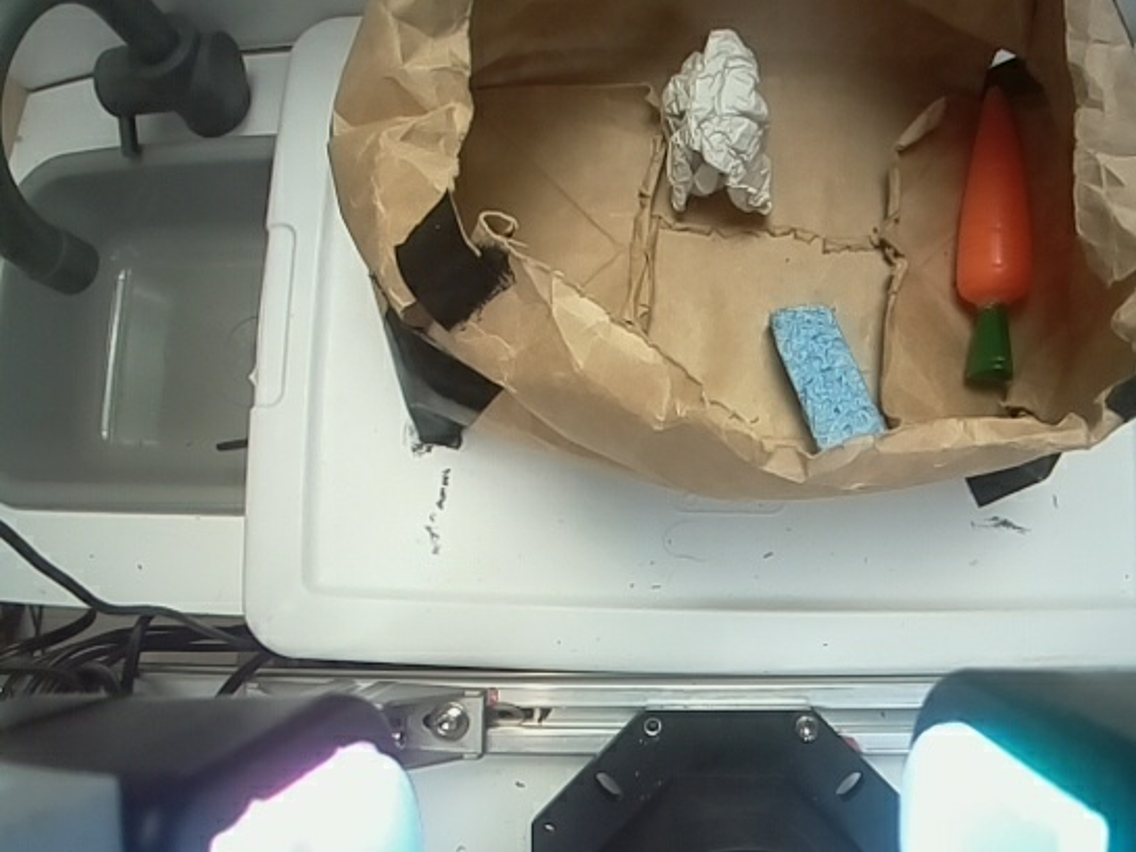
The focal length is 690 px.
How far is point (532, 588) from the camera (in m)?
0.278
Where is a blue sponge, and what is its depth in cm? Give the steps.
Position in the image: (841, 411)
Opposite edges: (795, 387), (854, 360)
Apparent span = √((854 - 795)² + (387 - 360)²) = 65 px
True span ≈ 2.5 cm
Depth = focal length × true span / apparent span = 690 × 2.5 / 65 = 26.5 cm
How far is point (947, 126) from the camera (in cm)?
28.3
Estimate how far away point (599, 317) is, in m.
0.166
